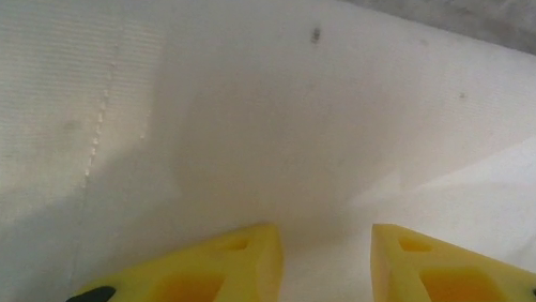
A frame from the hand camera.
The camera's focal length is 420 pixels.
Query: Identify whether the white cloth at (174, 100) is left or right of the gripper in the image.
Result: left
Query: In the end effector frame, what up/down move lines me up with the white cloth at (174, 100)? Give it in cm.
Result: 3.6 up
